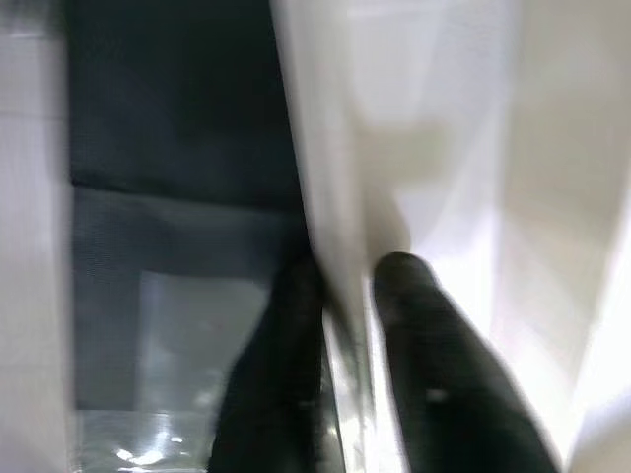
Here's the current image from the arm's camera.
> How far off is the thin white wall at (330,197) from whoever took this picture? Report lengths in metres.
0.091 m
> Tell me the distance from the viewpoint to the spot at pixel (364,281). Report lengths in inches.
3.8 in
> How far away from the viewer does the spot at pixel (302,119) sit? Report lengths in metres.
0.084 m
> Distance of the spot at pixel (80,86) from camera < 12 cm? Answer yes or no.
yes
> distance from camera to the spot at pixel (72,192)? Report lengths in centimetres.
8.6 cm
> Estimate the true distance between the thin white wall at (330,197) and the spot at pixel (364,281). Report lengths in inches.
0.9 in
